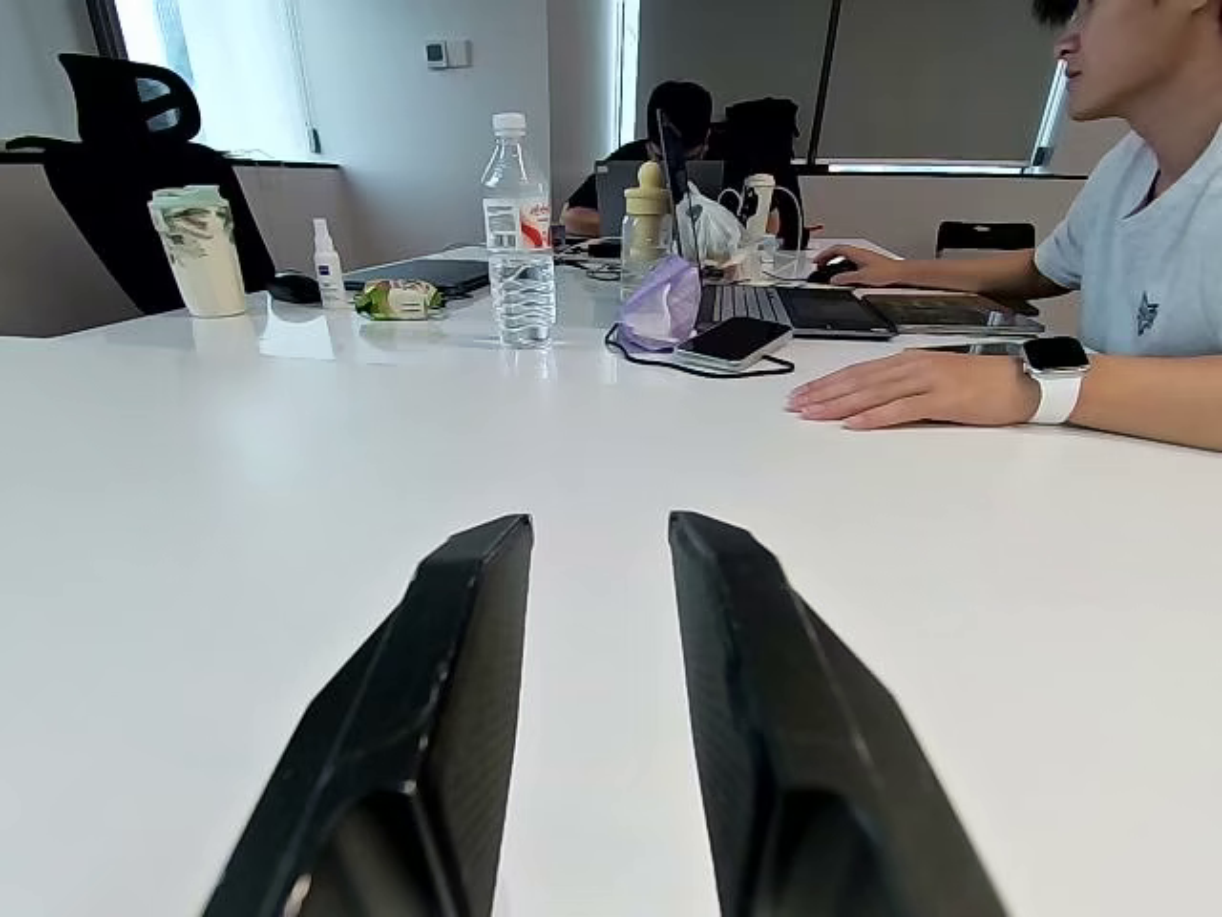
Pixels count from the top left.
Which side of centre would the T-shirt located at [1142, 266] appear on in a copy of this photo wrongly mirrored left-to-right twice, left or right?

right

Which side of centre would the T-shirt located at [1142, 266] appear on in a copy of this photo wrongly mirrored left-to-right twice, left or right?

right

